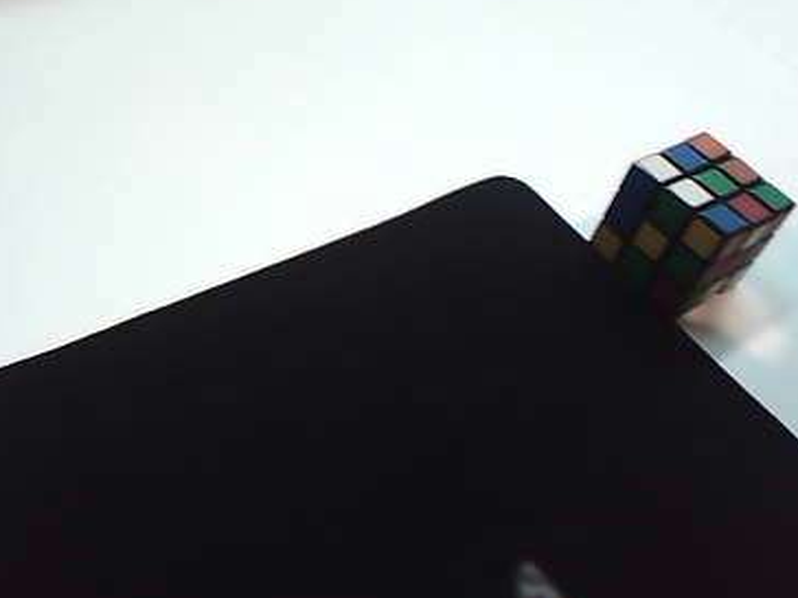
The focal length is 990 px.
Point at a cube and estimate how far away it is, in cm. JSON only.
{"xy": [693, 215], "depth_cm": 44.8}
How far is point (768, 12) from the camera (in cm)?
72.3
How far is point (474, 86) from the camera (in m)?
0.583
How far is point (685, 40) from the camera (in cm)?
66.9
